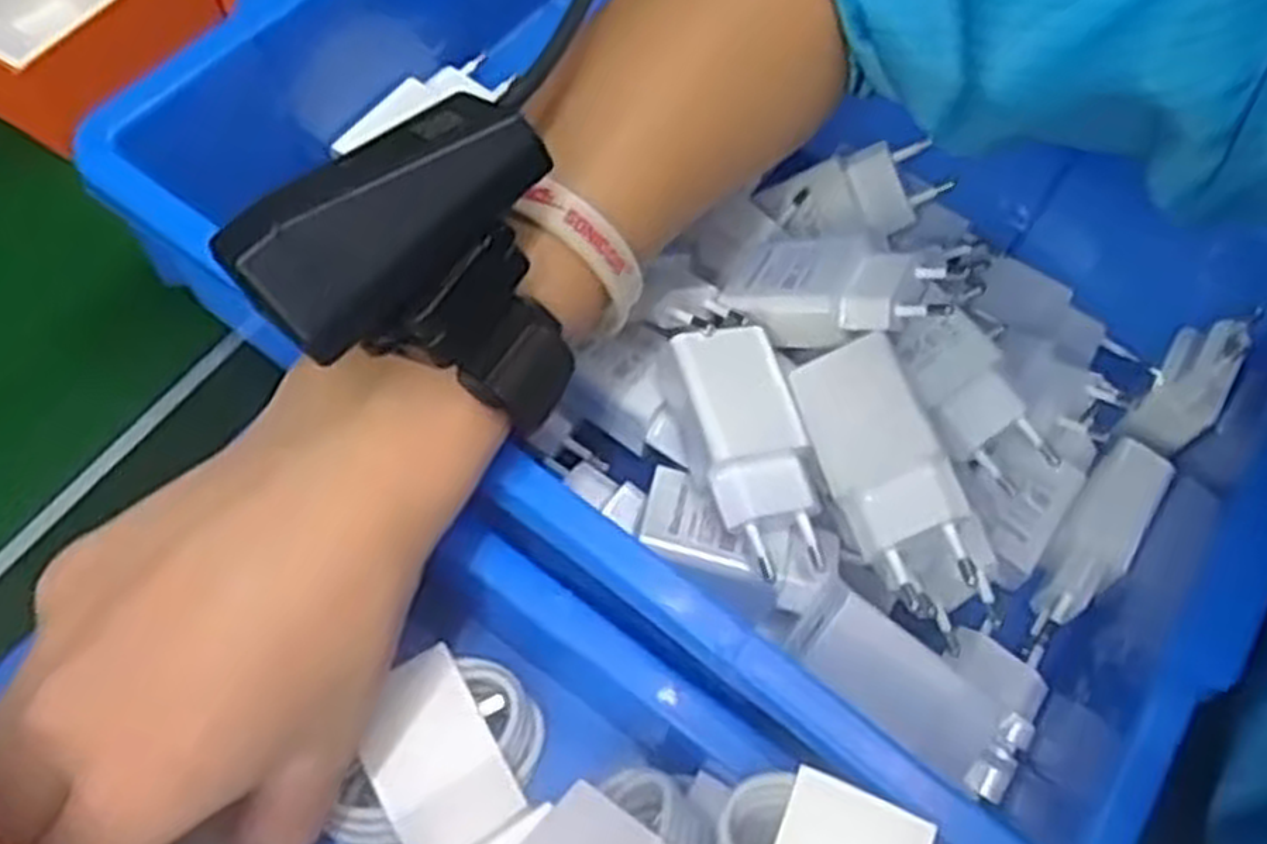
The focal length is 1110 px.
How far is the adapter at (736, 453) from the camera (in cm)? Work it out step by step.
Edges: (708, 329), (791, 579)
Real size: about 8.4 cm
Apparent size = sqrt((791 - 708)^2 + (579 - 329)^2) = 263 px
Depth = focal length * real size / apparent size = 1110 * 8.4 / 263 = 35.5 cm
